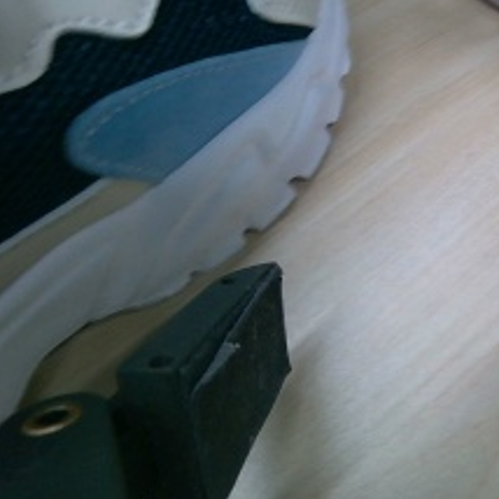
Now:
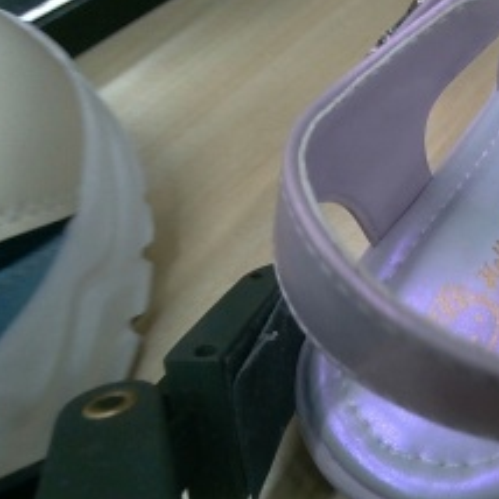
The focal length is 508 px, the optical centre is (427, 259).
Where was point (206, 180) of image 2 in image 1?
[383, 45]
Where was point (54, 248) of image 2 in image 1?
[303, 44]
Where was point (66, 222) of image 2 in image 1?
[310, 31]
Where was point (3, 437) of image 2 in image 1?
[254, 165]
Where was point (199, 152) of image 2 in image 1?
[379, 24]
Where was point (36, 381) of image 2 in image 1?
[277, 135]
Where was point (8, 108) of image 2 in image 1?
out of view
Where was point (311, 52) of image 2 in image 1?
out of view
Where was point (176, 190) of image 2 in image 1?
[359, 47]
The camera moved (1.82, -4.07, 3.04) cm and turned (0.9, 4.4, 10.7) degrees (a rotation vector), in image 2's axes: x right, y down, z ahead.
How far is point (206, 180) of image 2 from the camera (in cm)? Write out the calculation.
Match in image 1: (383, 45)
Lens distortion: small
With the camera's turn undone = (383, 45) rotated by (-0.9, -4.4, -10.7) degrees = (305, 67)
Parallax in y = 67 - 180 = -113 px
Pixels from centre = 67 - 259 = -192 px
Depth = (focal length * move down - pixels from centre * move ahead) / parallax = (508 * (-4.07) - (-192) * 3.04) / (-113) = (-2067.56 - (-583.68)) / (-113) = -1483.88 / (-113) = 13.1 cm
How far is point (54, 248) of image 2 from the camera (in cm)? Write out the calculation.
Match in image 1: (303, 44)
Lens distortion: small
With the camera's turn undone = (303, 44) rotated by (-0.9, -4.4, -10.7) degrees = (224, 79)
Parallax in x = 224 - 54 = 170 px
Pixels from centre = 224 - 427 = -203 px
Depth = (focal length * move right - pixels from centre * move ahead) / parallax = (508 * 1.82 - (-203) * 3.04) / 170 = (924.56 - (-617.12)) / 170 = 1541.68 / 170 = 9.1 cm
